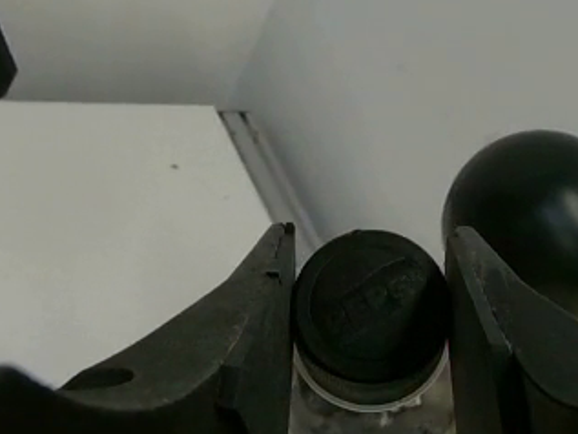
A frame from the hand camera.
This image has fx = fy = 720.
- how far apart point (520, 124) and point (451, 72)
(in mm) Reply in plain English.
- Measured point to point, point (520, 124) and point (451, 72) are 93 mm apart.
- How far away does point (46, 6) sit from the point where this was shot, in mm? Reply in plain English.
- The camera sees point (46, 6) at a depth of 770 mm.
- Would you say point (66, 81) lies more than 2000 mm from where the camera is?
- Nope.
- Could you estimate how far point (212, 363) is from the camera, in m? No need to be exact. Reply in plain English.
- Point (212, 363) sits 0.08 m from the camera.
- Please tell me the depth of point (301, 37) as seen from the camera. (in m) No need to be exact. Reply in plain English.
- Seen from the camera, point (301, 37) lies at a depth of 0.82 m.
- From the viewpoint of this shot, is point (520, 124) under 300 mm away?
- Nope.
